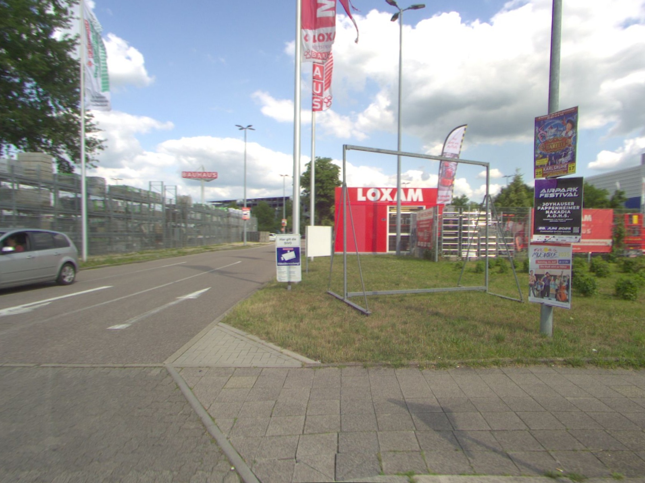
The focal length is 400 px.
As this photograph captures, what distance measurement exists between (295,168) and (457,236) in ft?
28.6

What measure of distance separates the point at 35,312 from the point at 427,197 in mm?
18417

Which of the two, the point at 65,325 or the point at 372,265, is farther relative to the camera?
the point at 372,265

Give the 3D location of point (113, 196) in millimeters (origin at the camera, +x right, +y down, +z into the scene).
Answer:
(-12969, -2669, 25226)

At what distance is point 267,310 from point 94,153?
2825cm

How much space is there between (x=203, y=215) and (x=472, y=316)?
39.0m

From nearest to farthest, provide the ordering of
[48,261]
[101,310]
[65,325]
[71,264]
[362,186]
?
[65,325] < [101,310] < [48,261] < [71,264] < [362,186]

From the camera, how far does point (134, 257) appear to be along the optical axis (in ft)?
73.0

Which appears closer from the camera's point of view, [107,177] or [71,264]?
[71,264]

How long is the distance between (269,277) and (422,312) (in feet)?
22.7

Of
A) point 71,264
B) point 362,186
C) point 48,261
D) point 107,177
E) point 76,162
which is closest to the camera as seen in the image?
point 48,261

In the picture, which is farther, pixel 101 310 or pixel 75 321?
pixel 101 310

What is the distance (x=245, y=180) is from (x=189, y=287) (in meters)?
33.5

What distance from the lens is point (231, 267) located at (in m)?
17.0

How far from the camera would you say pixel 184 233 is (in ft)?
121

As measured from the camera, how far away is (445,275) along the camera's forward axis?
13318 mm

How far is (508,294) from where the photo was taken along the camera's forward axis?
355 inches

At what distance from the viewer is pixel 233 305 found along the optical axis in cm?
759

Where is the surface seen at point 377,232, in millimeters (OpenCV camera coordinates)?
(3042, -459, 21745)

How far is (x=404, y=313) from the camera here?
6946 millimetres

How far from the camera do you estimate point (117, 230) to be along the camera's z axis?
27.6m

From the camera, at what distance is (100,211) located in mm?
24871

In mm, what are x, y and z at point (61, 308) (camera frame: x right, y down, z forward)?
(-4925, 1219, 7673)
